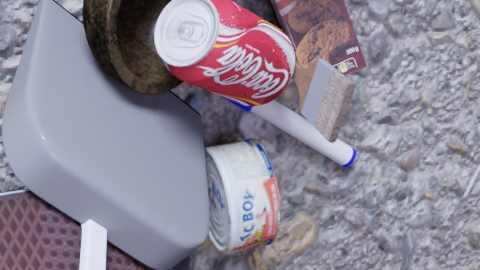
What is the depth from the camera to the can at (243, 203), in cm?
68.2
